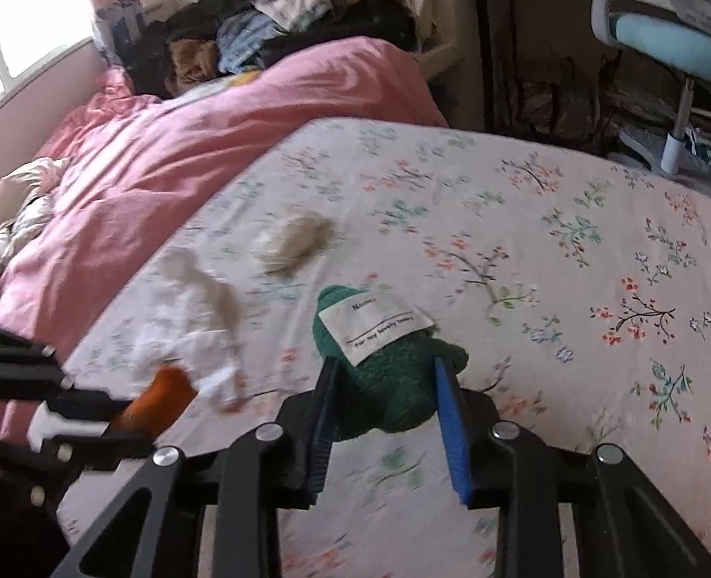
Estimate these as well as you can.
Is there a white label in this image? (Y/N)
Y
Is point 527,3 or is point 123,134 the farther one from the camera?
point 527,3
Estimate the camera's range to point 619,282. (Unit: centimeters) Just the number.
16.7
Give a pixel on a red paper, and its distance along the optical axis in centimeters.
No red paper in view
